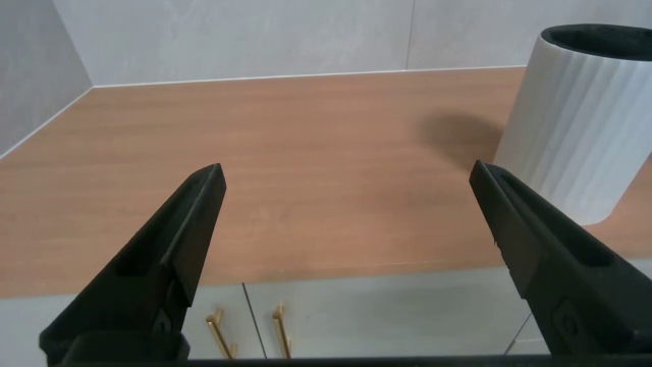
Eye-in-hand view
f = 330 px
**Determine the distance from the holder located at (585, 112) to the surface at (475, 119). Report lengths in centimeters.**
29.8 centimeters

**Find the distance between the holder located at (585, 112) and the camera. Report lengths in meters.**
0.335 meters

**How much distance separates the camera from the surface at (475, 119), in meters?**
0.628 meters

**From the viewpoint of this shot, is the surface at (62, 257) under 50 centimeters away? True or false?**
true

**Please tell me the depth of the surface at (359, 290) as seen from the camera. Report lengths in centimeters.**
39.3 centimeters

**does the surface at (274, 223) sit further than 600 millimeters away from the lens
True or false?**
false

